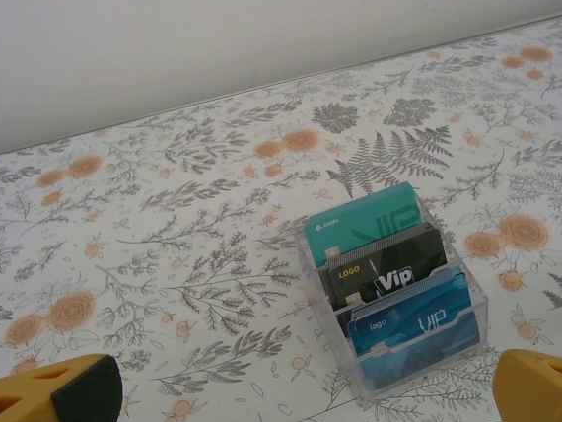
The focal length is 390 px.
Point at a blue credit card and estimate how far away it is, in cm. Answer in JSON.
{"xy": [423, 308], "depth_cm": 26.5}
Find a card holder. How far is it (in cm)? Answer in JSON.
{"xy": [387, 340], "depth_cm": 26.3}
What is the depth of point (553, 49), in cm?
53.5
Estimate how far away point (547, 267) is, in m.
0.32
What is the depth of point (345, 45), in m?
0.59
